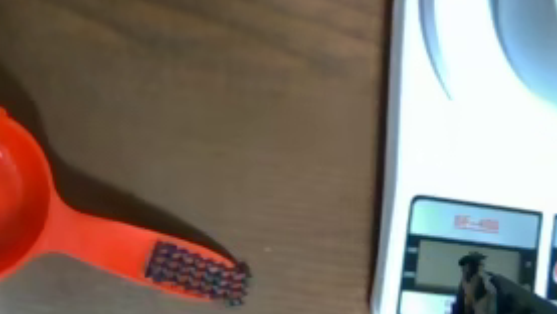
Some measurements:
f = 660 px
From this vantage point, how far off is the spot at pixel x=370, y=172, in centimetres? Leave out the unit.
32.3
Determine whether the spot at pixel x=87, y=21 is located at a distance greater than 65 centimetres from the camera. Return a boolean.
false
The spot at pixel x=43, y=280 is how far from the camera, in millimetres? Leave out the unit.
262
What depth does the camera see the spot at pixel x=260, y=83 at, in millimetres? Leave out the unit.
305
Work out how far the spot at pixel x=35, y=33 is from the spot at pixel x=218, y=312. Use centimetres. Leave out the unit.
14.4
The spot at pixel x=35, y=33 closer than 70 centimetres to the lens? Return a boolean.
true
